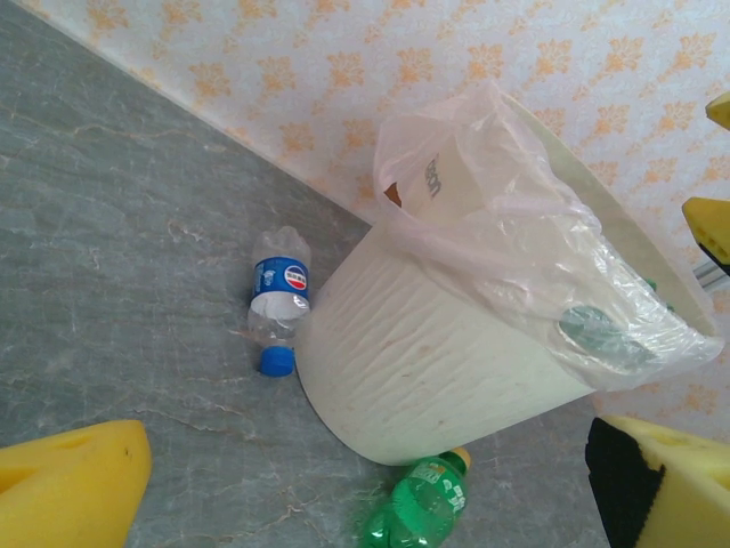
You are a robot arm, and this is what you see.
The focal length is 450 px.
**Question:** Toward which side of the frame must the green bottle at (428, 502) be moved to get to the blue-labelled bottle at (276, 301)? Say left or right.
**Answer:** left

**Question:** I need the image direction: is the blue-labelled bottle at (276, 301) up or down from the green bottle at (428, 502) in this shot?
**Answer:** up

